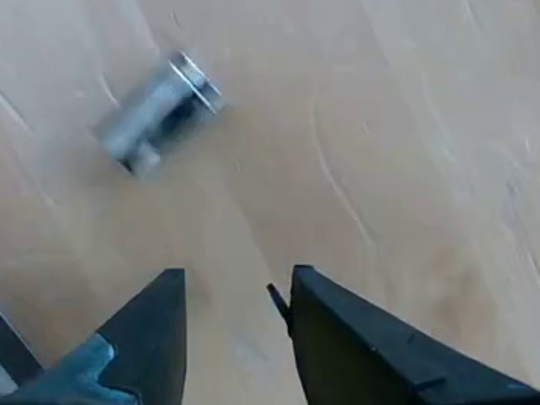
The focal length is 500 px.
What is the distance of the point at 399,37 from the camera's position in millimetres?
120

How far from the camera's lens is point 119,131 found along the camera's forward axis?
117mm

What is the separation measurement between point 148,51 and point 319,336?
75mm

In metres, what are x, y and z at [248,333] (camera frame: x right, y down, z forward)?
(-0.006, 0.033, 0.128)

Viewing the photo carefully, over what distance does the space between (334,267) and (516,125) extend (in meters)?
0.053

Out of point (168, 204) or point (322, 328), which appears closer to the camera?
point (322, 328)

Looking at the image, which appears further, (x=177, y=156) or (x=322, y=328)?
(x=177, y=156)

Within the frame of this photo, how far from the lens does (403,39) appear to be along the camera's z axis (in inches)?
4.72

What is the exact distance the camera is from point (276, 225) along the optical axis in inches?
4.89

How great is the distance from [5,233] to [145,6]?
6.6cm

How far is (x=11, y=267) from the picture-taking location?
120mm

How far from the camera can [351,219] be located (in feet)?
0.412

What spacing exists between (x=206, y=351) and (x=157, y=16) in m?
0.084

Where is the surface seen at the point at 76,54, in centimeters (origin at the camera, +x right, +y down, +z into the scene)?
(-4.6, -3.6, 11.4)

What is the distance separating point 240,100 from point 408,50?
40 mm

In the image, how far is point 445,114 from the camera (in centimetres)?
12.3

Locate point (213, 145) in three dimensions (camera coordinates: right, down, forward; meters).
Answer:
(-0.014, -0.014, 0.120)

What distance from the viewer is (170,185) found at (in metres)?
0.121

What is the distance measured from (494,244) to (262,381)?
2.62 inches

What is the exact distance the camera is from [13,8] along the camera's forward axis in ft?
0.364
